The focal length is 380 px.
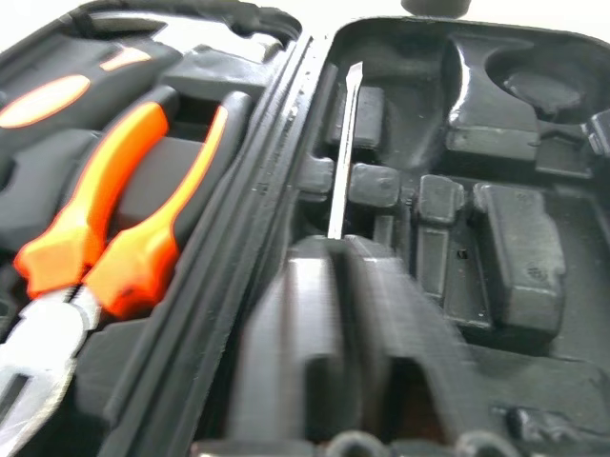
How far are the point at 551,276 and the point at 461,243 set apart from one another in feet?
0.088

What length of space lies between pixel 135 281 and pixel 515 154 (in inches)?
5.44

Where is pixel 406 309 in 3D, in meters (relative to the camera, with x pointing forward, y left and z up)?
(0.068, -0.018, -0.014)

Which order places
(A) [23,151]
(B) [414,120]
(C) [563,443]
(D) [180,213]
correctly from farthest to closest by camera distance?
1. (B) [414,120]
2. (A) [23,151]
3. (D) [180,213]
4. (C) [563,443]

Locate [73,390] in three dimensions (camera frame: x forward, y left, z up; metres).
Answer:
(0.087, 0.054, -0.038)

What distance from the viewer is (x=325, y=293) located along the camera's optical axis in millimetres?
72

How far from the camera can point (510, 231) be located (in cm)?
11.6

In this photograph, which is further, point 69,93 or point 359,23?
point 359,23

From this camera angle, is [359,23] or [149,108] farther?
[359,23]

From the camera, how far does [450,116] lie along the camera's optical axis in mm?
152

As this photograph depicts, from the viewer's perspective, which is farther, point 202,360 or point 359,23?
point 359,23

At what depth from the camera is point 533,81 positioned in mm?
177

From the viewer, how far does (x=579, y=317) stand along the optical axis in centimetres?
11.6

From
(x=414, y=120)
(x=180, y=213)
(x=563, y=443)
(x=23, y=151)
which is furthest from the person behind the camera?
(x=414, y=120)

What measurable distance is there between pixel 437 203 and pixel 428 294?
32 mm

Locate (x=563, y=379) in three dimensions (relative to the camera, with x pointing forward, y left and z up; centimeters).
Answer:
(10.2, -7.1, -4.1)

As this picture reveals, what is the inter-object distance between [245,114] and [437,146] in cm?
7.8

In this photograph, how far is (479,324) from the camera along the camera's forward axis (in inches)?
4.25

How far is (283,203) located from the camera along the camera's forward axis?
4.89 inches

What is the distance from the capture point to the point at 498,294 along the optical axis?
0.107 metres

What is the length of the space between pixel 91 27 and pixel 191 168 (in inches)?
5.45

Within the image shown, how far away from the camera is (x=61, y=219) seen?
0.378 feet

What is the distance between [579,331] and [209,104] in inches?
6.38
